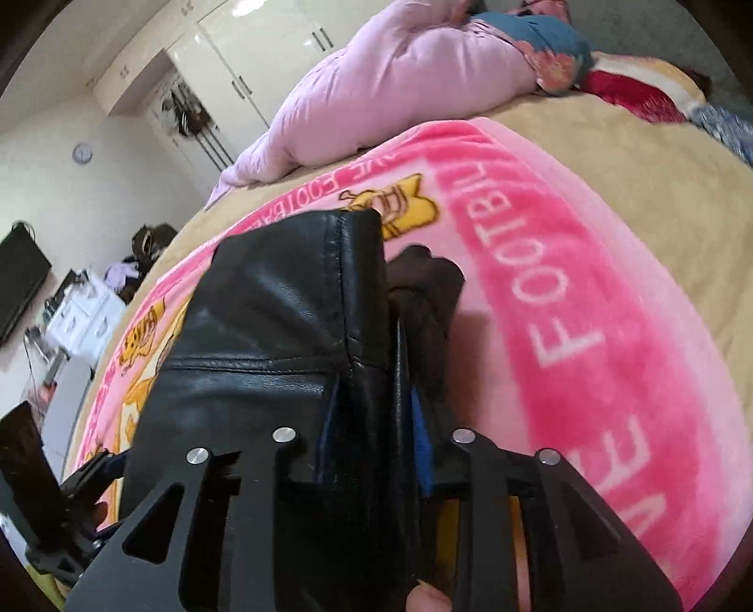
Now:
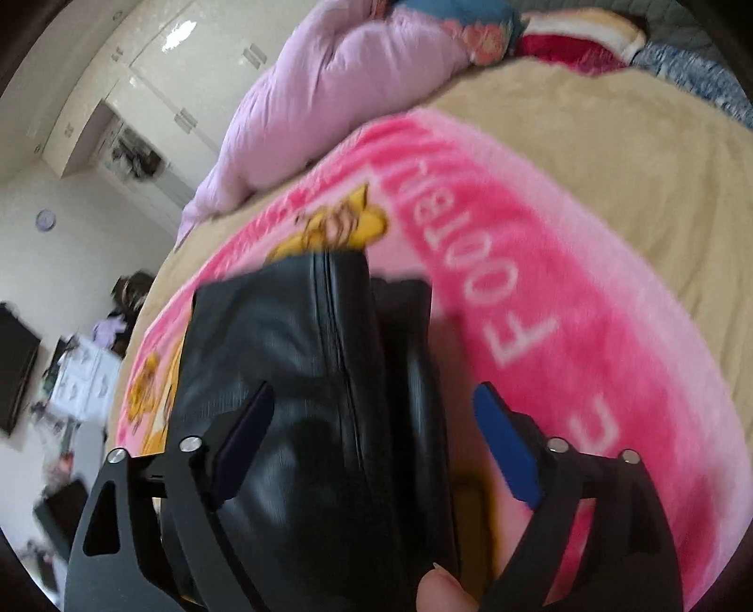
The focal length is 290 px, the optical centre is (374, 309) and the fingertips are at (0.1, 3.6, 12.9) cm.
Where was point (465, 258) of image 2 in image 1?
[515, 259]
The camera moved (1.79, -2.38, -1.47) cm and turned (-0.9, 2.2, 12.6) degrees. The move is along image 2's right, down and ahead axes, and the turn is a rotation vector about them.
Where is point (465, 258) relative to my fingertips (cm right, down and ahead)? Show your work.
In image 1: (515, 259)
Lens distortion: too large to triangulate
Estimated depth ≈ 21.9 cm
Right of the camera ≈ 7.2 cm
Down from the camera ≈ -4.1 cm
From the fingertips = (right, down, depth) - fingertips = (7.2, -4.1, 21.9) - (0.1, 3.6, 12.9) = (7.1, -7.7, 9.0) cm
Between the fingers? no
